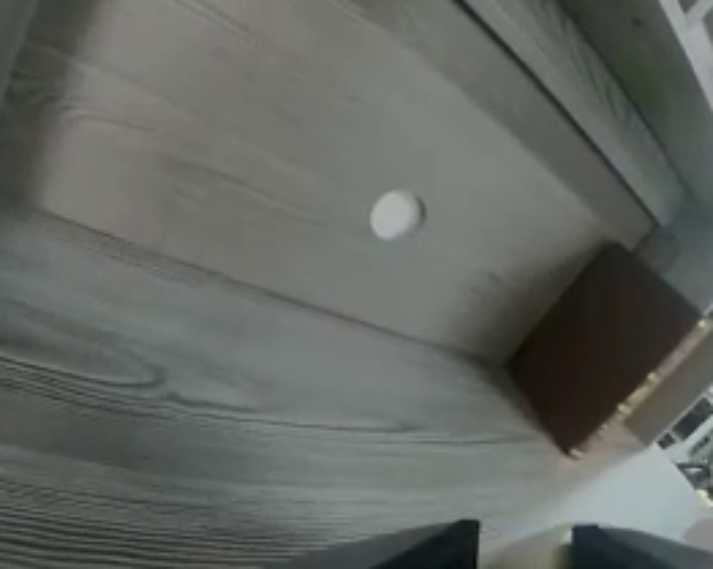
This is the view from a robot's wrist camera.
The point at x=559, y=379 closer than 1000 millimetres to the lens?

Yes.

The point at x=564, y=368 is how far from the camera (millimetres)? A rough figure will do. Spell it out.

Four hundred forty-one millimetres.

camera to the point at x=689, y=251 distance pls
Report lengths in millimetres. A rough figure will do. Spell it out.

Three hundred eighty-one millimetres.

Can you tell if the point at x=602, y=257 is more than 300 millimetres away from the camera?

Yes.

What distance separates the point at x=537, y=317 from the camera (millimetres)? A rough figure will do. Spell it out.

Four hundred eighty-six millimetres.

What's the depth to the point at x=548, y=417 (millimetres)? A rough figure will do. Spell it out.

Four hundred forty-one millimetres.

Distance from the point at x=537, y=317 to the point at x=559, y=379 (millimetres)? A rough figure will do. Spell it out.

Eighty-eight millimetres.

